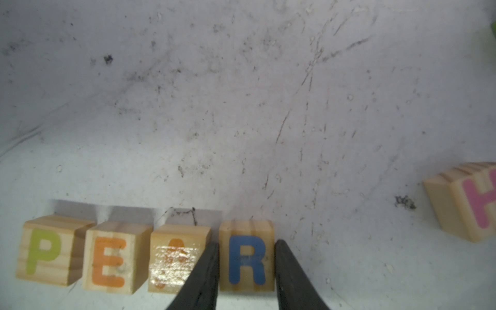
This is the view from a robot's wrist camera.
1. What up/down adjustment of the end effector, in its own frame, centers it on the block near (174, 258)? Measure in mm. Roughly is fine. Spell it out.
down: one millimetre
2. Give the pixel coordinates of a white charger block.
not visible
